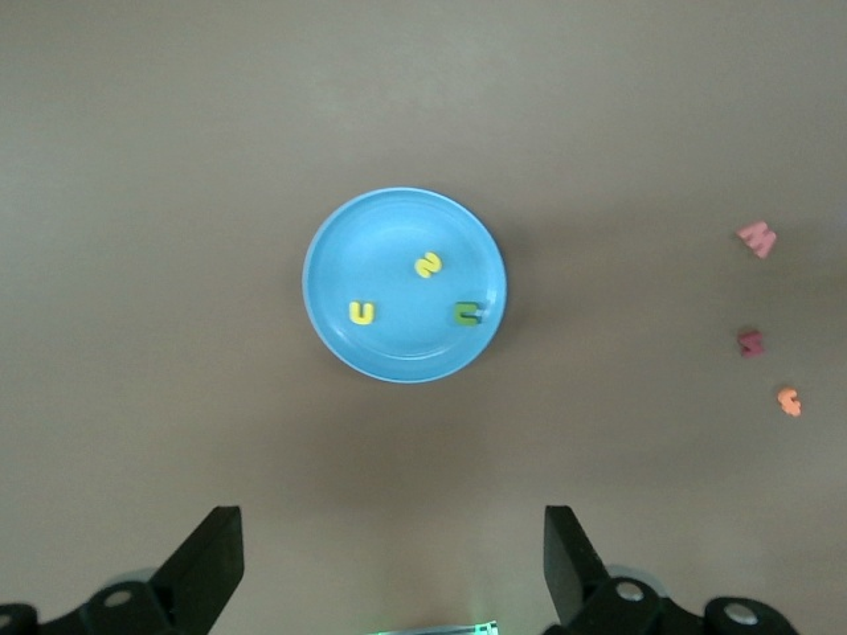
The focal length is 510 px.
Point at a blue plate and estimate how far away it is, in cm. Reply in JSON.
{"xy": [401, 254], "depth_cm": 51.0}
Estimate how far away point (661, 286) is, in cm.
51.7
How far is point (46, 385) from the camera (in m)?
0.57
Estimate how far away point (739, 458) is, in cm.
57.6
